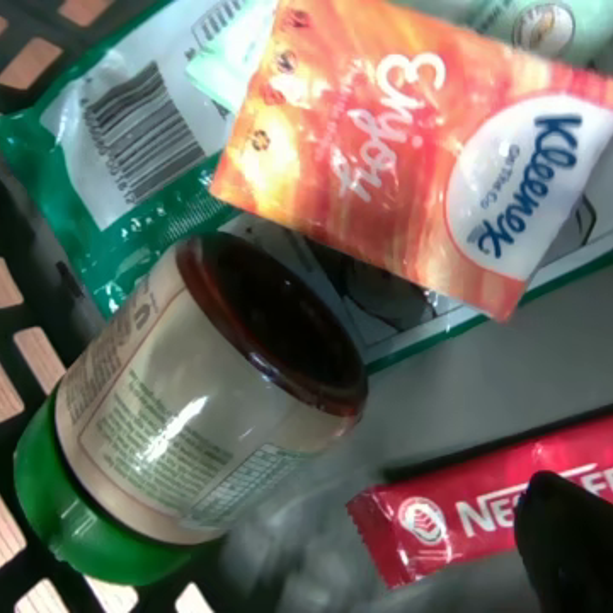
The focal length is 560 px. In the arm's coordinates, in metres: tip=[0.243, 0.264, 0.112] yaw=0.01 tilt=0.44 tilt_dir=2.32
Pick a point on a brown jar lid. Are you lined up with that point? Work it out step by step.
Brown jar lid: at (269, 315)
Where the gripper would land: (287, 439)
Gap right in the picture ≈ -0.009 m
Gap up in the picture ≈ 0.025 m
Picture right, in the arm's axes = (cos(yaw), sin(yaw)) = (cos(0.01), sin(0.01)) = (1.000, 0.010)
Picture up, in the arm's axes = (-sin(yaw), cos(yaw)) = (-0.010, 1.000)
Move = gap right * picture right + gap up * picture up = -0.009 * (1.000, 0.010) + 0.025 * (-0.010, 1.000) = (-0.009, 0.025) m
Goal = tip + move = (0.243, 0.264) + (-0.009, 0.025) = (0.234, 0.289) m
Distance to move = sqrt((-0.009)^2 + 0.025^2) = 0.027 m
Lined up (within 0.02 m)? 0.027 >= 0.02, so no
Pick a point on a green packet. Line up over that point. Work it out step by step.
Green packet: at (111, 147)
Where the gripper would land: (287, 439)
Gap right in the picture ≈ -0.072 m
Gap up in the picture ≈ 0.073 m
Picture right, in the arm's axes = (cos(yaw), sin(yaw)) = (cos(0.01), sin(0.01)) = (1.000, 0.010)
Picture up, in the arm's axes = (-sin(yaw), cos(yaw)) = (-0.010, 1.000)
Move = gap right * picture right + gap up * picture up = -0.072 * (1.000, 0.010) + 0.073 * (-0.010, 1.000) = (-0.073, 0.072) m
Goal = tip + move = (0.243, 0.264) + (-0.073, 0.072) = (0.170, 0.336) m
Distance to move = sqrt((-0.073)^2 + 0.072^2) = 0.103 m
Lined up to begin with (within 0.02 m)? 0.103 >= 0.02, so no
